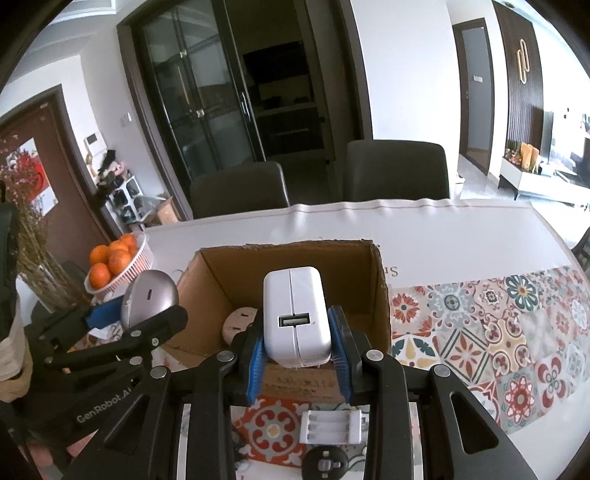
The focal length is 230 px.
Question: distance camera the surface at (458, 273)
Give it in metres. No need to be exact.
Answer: 0.35 m

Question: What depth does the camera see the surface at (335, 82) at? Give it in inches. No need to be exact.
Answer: 45 in

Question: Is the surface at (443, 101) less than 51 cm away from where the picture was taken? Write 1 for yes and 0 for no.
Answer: 0

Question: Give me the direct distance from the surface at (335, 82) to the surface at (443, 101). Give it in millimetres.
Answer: 688 mm

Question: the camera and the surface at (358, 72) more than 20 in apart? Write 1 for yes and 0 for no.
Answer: 1

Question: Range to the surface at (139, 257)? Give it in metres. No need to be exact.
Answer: 0.49 m

